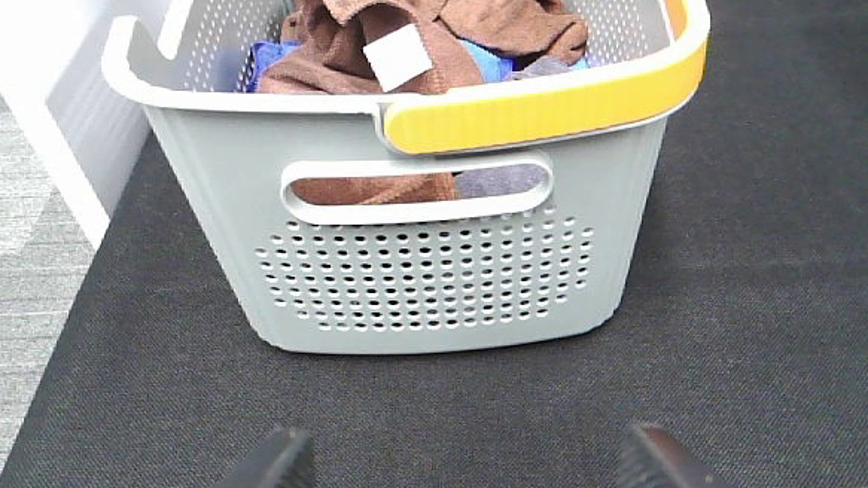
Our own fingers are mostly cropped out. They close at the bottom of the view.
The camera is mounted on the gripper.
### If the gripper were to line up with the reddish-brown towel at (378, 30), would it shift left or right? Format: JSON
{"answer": "left"}

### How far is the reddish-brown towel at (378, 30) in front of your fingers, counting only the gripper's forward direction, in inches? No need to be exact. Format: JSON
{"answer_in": 14}

